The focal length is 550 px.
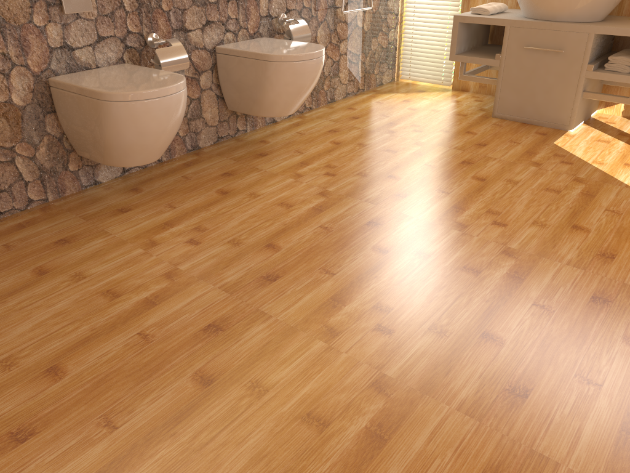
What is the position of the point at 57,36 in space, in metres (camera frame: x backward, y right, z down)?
(-2.14, -1.01, -0.79)

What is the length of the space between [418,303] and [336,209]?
71 centimetres

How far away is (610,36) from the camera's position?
10.3ft

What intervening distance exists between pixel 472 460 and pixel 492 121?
256 centimetres

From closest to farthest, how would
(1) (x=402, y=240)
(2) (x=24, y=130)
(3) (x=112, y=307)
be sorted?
(3) (x=112, y=307), (1) (x=402, y=240), (2) (x=24, y=130)

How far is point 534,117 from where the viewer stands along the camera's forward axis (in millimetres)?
3224

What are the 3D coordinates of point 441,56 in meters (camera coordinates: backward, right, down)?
(-3.98, 0.92, -1.31)

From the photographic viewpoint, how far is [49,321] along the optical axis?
1.61 metres

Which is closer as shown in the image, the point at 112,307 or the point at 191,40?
the point at 112,307

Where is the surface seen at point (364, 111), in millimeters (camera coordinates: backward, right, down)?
(-3520, 320, -804)

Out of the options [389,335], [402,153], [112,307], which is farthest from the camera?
[402,153]

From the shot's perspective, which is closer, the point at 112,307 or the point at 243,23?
the point at 112,307

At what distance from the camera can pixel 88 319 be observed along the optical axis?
1.62m

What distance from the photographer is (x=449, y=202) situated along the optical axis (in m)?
2.30

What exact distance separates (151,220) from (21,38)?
824 millimetres

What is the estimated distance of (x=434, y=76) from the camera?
4.07 metres

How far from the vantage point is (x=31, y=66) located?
210cm

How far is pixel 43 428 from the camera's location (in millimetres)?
1258

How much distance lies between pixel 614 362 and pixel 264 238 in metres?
1.20

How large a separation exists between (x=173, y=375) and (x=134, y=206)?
109cm

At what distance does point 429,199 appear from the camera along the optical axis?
2339 millimetres

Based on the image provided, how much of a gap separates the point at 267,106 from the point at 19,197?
47.4 inches
